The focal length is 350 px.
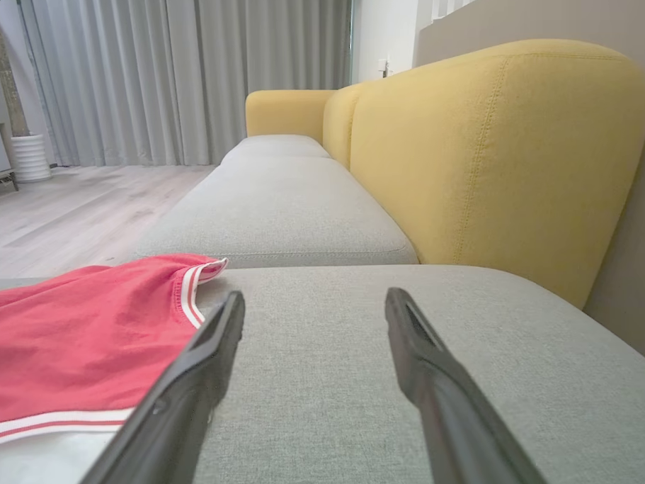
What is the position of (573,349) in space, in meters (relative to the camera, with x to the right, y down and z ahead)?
(0.232, 0.099, 0.317)

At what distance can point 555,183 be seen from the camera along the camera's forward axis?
56.8 cm

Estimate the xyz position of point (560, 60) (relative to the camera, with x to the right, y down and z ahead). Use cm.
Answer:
(34.4, -26.2, 52.9)

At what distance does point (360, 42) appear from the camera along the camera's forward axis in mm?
2917

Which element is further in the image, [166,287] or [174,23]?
[174,23]

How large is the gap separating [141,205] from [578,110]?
7.211ft

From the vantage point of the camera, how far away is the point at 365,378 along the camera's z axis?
0.861 ft

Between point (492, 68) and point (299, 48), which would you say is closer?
point (492, 68)

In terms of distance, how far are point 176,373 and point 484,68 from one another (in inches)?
25.48

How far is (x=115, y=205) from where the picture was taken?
2134 millimetres

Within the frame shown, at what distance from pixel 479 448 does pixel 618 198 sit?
2.327 feet

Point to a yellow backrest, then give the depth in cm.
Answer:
(494,152), 55.8 cm

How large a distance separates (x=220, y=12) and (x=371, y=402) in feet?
12.455

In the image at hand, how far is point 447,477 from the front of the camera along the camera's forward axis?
0.061 metres

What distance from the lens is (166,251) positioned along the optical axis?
0.617 meters

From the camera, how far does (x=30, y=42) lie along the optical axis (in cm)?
305.4

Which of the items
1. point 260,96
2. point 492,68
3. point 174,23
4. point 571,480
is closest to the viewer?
point 571,480

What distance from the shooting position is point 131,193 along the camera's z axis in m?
2.424

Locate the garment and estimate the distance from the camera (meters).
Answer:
(32, 344), 0.245 meters
